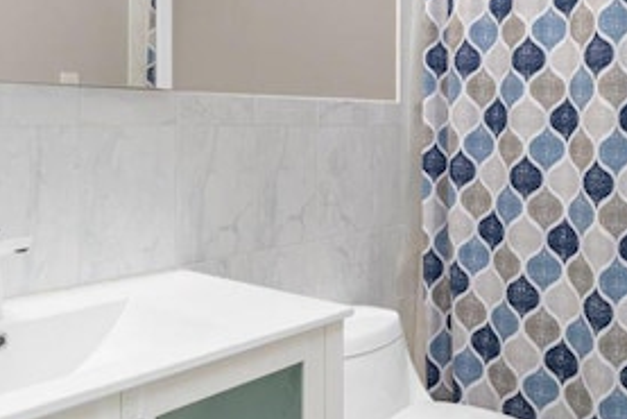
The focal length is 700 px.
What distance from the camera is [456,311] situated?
1.95 m

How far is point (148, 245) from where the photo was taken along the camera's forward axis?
137 cm

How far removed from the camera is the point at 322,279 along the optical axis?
5.74ft

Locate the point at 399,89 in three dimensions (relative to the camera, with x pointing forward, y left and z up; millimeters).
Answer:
(1971, -247, 346)

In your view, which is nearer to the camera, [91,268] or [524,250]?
[91,268]

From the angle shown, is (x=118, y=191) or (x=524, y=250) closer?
(x=118, y=191)

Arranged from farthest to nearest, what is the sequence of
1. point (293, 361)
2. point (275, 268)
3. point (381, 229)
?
point (381, 229) > point (275, 268) > point (293, 361)

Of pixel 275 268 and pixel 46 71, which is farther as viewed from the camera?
pixel 275 268

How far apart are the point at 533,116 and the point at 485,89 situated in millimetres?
150

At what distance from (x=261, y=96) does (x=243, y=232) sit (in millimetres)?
302

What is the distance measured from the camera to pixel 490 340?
1905mm

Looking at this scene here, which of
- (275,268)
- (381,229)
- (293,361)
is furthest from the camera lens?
(381,229)

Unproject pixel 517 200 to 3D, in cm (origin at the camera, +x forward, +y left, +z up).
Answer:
(180, -53, 3)

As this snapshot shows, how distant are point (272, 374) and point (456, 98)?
109cm

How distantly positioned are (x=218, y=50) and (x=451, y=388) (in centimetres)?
116

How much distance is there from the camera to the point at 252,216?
5.11 feet

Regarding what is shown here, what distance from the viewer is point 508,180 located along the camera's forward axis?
1815mm

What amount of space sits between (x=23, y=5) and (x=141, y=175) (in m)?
0.37

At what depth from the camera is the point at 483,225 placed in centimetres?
187

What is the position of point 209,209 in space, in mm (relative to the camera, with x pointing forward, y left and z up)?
(1466, 213, 5)

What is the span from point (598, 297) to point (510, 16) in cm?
73

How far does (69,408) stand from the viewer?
0.79 meters

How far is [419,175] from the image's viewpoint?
6.74 feet
